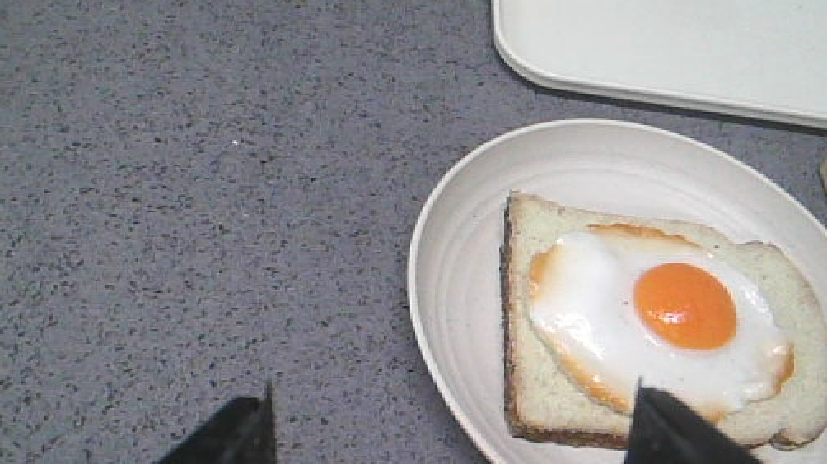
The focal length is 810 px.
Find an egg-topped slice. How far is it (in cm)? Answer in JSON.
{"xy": [631, 305], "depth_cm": 31.4}
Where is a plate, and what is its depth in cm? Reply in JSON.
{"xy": [602, 165], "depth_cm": 37.7}
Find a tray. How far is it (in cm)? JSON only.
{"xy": [803, 12], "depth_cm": 51.0}
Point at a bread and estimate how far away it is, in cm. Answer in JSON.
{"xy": [547, 407], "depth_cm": 29.0}
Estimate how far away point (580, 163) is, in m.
0.374
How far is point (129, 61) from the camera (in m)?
0.368
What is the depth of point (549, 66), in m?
0.429
